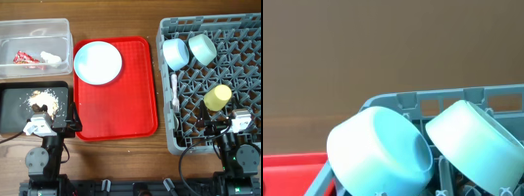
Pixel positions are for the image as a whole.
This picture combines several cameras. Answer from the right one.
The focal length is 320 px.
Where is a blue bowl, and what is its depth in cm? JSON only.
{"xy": [380, 159], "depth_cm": 29.5}
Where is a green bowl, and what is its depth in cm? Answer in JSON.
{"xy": [478, 144], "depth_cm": 30.1}
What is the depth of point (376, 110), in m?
0.335
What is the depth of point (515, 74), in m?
0.590
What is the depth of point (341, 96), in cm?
64.1
